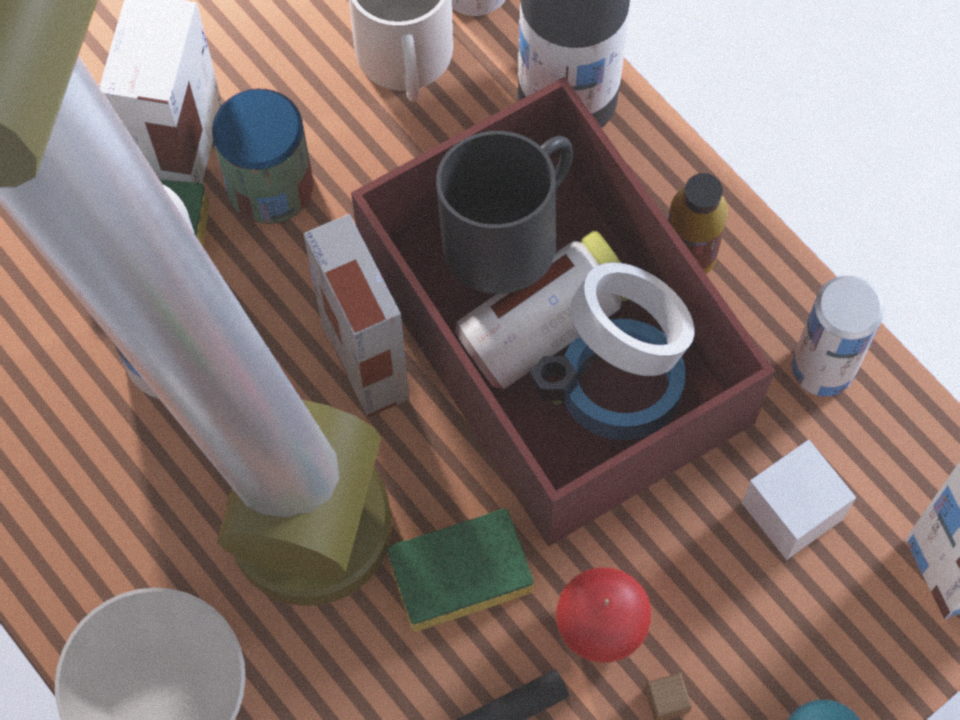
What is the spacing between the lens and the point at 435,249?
1.67m

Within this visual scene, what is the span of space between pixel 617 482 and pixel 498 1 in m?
0.47

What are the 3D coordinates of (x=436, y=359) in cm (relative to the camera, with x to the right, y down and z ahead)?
(-3.5, 0.0, 159.8)

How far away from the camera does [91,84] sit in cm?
97.2

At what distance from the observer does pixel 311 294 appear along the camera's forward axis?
1.66 m

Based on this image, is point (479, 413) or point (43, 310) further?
point (43, 310)

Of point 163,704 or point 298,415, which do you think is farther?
point 163,704

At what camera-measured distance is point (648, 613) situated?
4.948ft

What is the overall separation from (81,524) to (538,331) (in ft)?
1.31

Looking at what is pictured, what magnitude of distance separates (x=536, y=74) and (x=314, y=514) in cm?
43.1

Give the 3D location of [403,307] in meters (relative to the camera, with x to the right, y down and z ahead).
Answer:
(-0.062, -0.043, 1.611)

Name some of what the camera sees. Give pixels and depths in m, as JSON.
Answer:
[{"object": "jar", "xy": [534, 315], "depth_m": 1.561}, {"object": "cube", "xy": [797, 499], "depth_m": 1.530}]

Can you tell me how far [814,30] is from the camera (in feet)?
8.49

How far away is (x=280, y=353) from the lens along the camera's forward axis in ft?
5.38

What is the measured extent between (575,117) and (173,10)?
13.12 inches

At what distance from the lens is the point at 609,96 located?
1670mm

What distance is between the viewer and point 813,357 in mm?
1561
